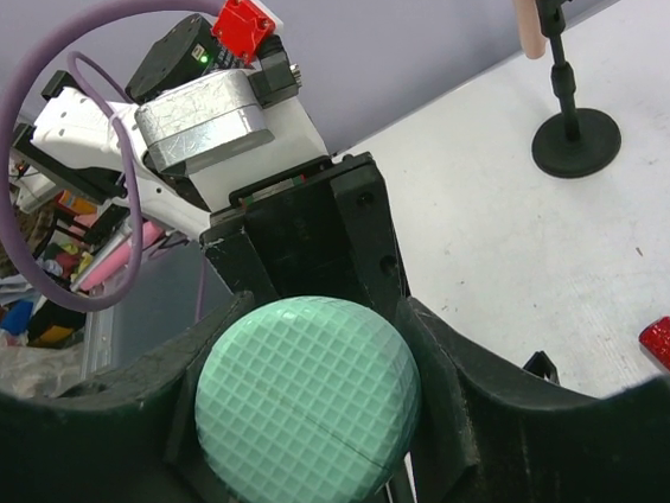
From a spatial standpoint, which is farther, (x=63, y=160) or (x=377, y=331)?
(x=63, y=160)

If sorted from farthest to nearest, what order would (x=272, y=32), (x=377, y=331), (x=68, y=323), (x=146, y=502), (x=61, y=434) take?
1. (x=68, y=323)
2. (x=272, y=32)
3. (x=377, y=331)
4. (x=146, y=502)
5. (x=61, y=434)

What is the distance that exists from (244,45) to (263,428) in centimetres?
13.3

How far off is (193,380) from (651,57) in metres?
0.79

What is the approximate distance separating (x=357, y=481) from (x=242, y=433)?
0.076 ft

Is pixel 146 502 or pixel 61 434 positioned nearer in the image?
pixel 61 434

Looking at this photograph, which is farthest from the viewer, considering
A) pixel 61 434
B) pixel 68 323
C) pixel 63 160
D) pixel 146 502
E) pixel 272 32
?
pixel 68 323

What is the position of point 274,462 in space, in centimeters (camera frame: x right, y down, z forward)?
(-1.1, 3.9, 8.8)

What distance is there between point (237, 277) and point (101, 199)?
0.38 m

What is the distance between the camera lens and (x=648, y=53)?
646 mm

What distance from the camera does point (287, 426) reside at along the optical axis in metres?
0.09

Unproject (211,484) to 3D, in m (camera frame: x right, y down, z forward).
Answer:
(-0.024, 0.046, 0.093)

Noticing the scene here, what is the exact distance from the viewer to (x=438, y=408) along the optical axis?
0.09m

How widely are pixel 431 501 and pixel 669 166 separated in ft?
2.08

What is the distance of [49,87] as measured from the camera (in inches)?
17.29

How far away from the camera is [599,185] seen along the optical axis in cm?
59.9

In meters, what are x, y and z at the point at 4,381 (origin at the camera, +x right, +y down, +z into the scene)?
(-1.303, 0.511, 1.824)

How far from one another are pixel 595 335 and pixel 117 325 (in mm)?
842

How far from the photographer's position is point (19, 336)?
1949 millimetres

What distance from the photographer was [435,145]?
763mm

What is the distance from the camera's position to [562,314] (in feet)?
1.81

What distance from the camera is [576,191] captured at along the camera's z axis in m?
0.61

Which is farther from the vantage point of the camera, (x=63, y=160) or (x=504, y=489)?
(x=63, y=160)
